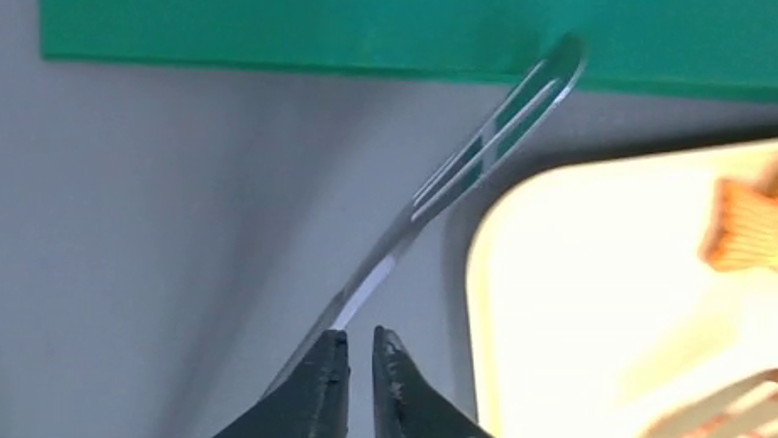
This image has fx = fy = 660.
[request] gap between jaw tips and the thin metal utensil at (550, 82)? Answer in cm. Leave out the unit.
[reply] 11.1
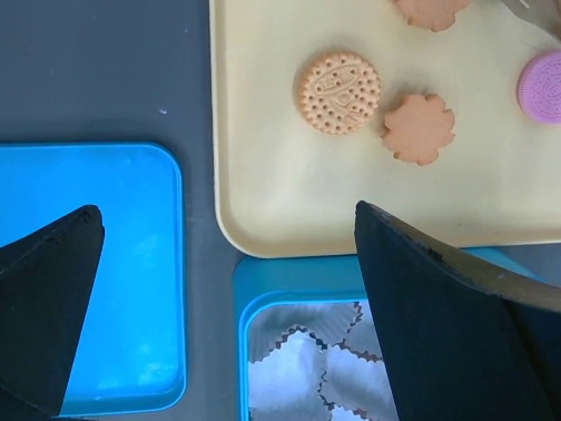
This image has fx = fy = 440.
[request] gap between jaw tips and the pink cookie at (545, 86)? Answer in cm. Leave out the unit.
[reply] 23.8
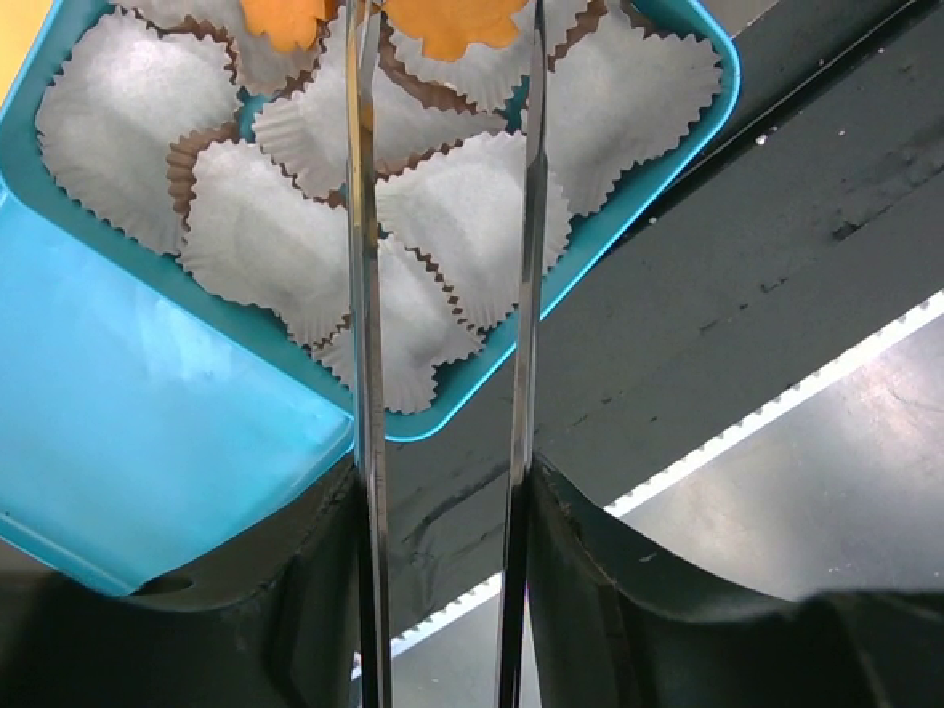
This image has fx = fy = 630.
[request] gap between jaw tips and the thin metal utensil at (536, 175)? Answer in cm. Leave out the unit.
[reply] 14.1
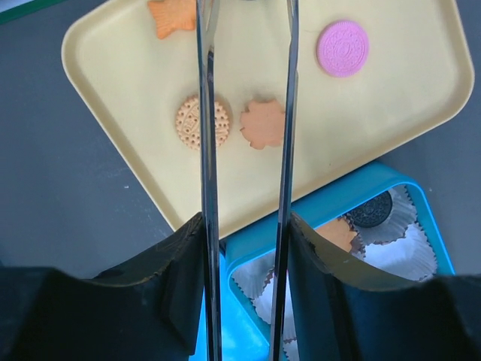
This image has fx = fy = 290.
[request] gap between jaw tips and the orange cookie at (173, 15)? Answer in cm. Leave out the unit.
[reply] 17.9
